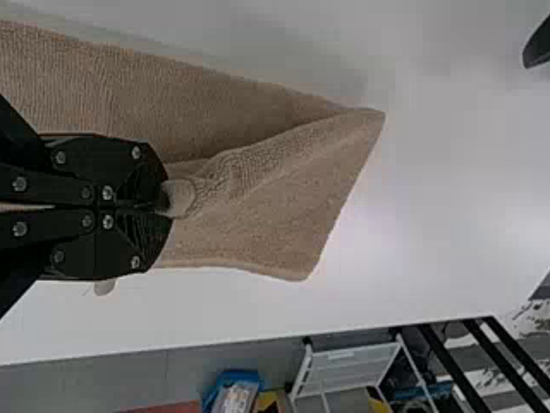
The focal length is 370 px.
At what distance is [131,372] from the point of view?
165.2cm

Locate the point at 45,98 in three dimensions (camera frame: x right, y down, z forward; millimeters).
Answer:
(-141, -66, 237)

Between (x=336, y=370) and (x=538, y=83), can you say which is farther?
(x=336, y=370)

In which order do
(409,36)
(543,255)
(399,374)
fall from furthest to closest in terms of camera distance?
(399,374)
(543,255)
(409,36)

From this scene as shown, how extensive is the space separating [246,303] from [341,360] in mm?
1688

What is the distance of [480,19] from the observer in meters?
0.28

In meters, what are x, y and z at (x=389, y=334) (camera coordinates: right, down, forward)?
(0.631, 0.705, 2.017)

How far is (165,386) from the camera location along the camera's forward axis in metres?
1.77

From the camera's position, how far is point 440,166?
35.7 cm

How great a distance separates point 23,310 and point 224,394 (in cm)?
167.7

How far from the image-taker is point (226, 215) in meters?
0.30

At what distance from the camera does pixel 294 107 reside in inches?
10.74

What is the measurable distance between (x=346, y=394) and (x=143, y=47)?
7.350ft

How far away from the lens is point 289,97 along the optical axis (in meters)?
0.27

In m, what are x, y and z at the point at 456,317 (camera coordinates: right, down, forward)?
(0.261, 0.159, 0.519)

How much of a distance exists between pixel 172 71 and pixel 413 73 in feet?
0.61

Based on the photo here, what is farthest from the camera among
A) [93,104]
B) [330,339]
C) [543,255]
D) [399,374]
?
[399,374]

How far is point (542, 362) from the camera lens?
9.390 feet

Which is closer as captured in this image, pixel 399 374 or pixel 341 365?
pixel 341 365

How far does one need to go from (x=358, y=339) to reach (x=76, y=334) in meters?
1.82

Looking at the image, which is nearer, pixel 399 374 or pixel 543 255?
pixel 543 255

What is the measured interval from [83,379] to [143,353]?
26.4cm

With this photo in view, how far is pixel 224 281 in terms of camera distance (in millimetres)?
371
